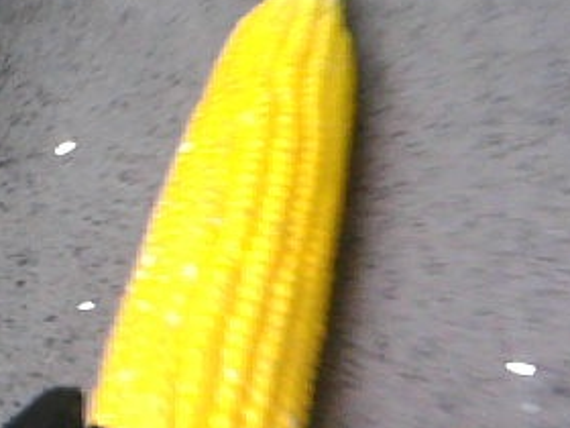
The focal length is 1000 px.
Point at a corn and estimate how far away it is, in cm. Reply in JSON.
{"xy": [218, 333], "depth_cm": 23.9}
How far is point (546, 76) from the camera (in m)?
0.33
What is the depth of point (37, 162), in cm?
33.1
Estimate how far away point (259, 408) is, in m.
0.23
